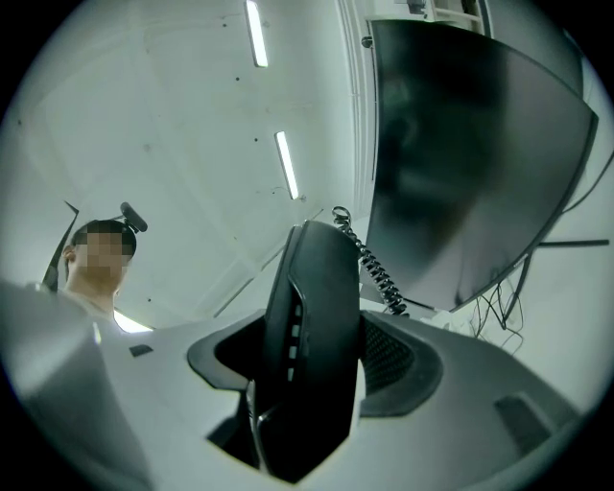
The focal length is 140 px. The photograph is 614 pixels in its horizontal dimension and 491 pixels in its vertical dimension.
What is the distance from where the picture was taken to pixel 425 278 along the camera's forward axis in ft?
0.999

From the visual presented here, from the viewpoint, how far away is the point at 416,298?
0.376 m

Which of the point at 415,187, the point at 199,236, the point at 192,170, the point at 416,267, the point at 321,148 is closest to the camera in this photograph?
the point at 415,187

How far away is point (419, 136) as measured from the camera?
140 millimetres

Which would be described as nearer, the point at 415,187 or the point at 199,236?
the point at 415,187

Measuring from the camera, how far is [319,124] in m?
2.593

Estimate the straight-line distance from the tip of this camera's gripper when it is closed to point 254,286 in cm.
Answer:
329.8

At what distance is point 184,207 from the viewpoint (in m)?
1.647

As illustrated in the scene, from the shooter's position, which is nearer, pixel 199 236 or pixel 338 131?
pixel 199 236

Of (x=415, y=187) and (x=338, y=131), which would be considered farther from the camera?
(x=338, y=131)

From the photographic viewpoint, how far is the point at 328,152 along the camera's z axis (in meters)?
3.029

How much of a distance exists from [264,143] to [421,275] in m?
2.930

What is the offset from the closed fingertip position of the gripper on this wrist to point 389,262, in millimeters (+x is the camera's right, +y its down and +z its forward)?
(211, -4, 232)

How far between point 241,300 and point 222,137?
3061 mm

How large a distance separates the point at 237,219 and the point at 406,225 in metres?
2.672

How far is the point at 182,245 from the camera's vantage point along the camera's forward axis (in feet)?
5.847

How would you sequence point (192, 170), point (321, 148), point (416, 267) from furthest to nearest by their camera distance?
point (321, 148) > point (192, 170) > point (416, 267)

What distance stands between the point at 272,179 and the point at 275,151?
572 millimetres

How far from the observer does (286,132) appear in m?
2.472

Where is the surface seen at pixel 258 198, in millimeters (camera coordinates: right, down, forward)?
(-988, -856, 2664)

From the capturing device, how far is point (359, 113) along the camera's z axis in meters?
1.913

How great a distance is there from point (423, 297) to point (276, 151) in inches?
121.51

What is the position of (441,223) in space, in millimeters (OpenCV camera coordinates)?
(231, -33, 200)

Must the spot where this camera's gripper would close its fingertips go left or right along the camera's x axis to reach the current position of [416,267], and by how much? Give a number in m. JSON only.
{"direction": "right", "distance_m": 0.263}

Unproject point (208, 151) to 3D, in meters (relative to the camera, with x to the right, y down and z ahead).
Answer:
(-1.433, -1.310, 1.612)

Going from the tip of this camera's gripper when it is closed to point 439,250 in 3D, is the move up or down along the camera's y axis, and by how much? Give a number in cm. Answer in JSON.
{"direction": "up", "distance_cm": 3.7}

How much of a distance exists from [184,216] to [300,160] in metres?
2.607
